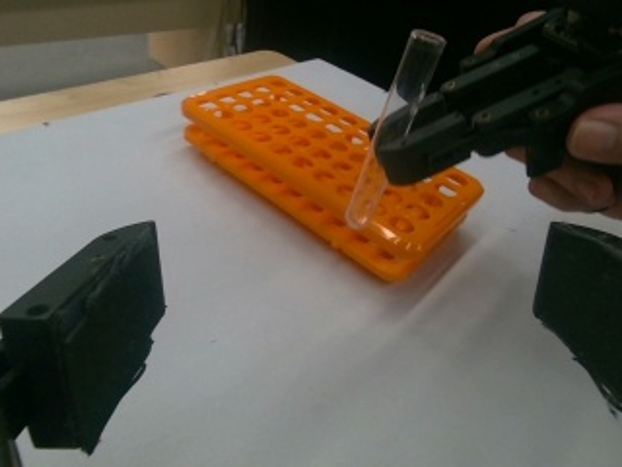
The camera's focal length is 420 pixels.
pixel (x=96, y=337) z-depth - 7.0 centimeters.
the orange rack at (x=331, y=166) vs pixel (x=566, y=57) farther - The orange rack at (x=331, y=166).
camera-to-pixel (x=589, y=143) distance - 17.1 centimeters.
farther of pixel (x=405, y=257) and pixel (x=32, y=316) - Pixel (x=405, y=257).
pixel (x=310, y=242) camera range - 32.8 centimeters.
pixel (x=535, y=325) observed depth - 30.2 centimeters.
